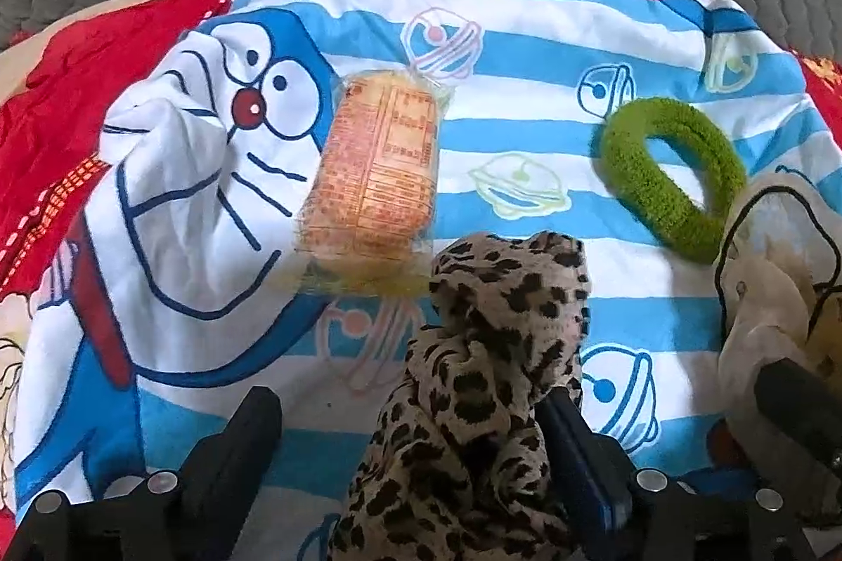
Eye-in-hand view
The real-world width of the orange snack pack is close to four centimetres.
From the viewpoint of this photo, the leopard scrunchie is eight centimetres away.
Measured from the camera, the closer of the orange snack pack and the striped cartoon cloth is the orange snack pack.
